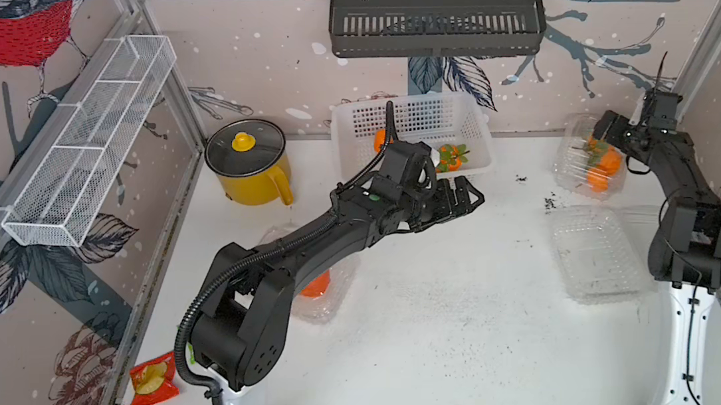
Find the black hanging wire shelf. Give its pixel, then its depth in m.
(365, 20), 0.957 m
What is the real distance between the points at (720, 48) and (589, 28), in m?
0.281
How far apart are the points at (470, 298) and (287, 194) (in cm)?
44.5
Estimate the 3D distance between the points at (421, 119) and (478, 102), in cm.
14.6
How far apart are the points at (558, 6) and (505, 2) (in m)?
0.149
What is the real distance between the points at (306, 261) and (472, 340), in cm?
46.9
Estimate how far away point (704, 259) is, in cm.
69.5
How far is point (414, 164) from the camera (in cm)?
72.6
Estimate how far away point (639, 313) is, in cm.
93.0
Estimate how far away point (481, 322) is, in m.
0.918
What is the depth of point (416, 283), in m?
0.972
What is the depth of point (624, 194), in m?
1.059
